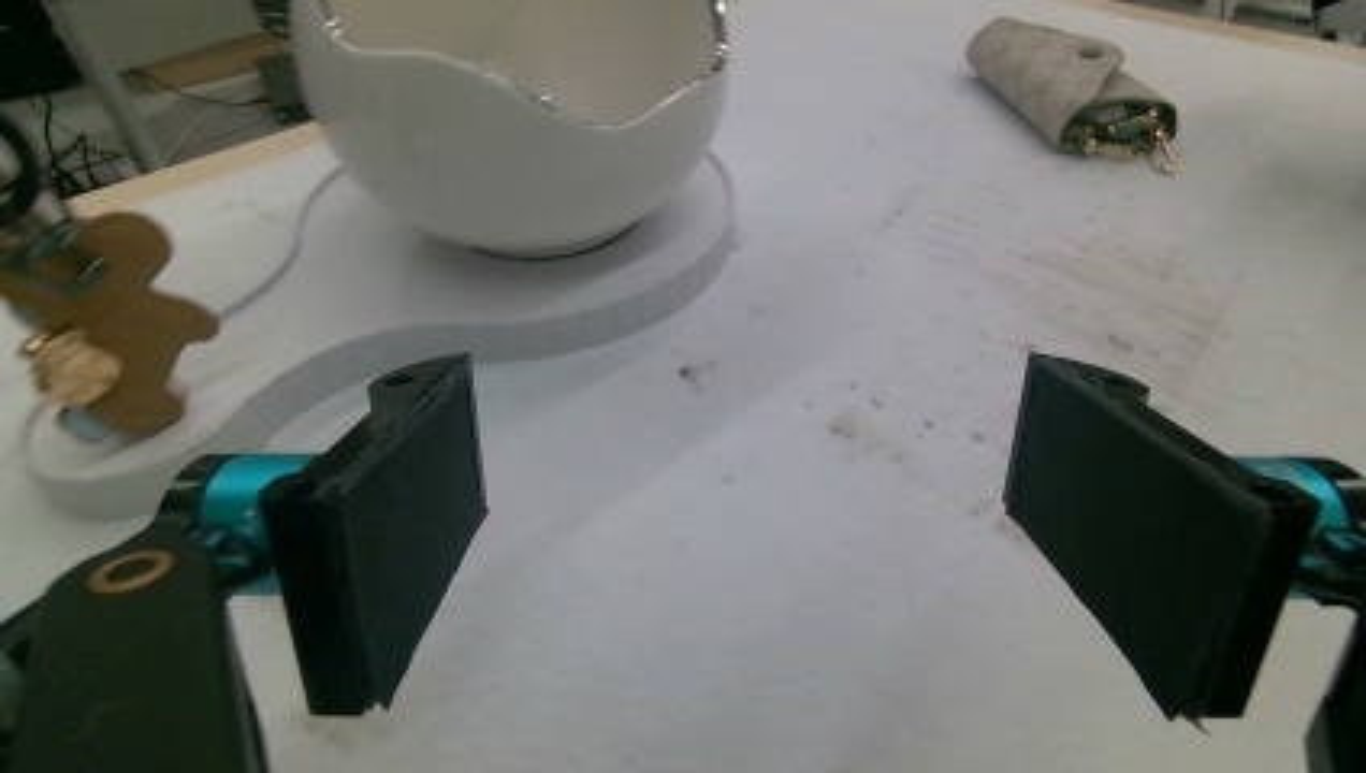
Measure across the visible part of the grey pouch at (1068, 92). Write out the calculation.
True size ≈ 10.2 cm
Edges: (975, 69), (1175, 119)
Size in pixels = √((1175 - 975)² + (119 - 69)²) = 206 px
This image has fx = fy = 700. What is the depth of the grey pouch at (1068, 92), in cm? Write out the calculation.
Depth = focal length × true size / size in pixels = 700 × 10.2 / 206 = 34.7 cm
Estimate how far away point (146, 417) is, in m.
0.178
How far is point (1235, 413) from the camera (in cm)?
20.7
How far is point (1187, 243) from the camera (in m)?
0.279
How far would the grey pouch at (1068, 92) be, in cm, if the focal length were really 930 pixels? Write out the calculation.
Depth = focal length × true size / size in pixels = 930 × 10.2 / 206 = 46.0 cm
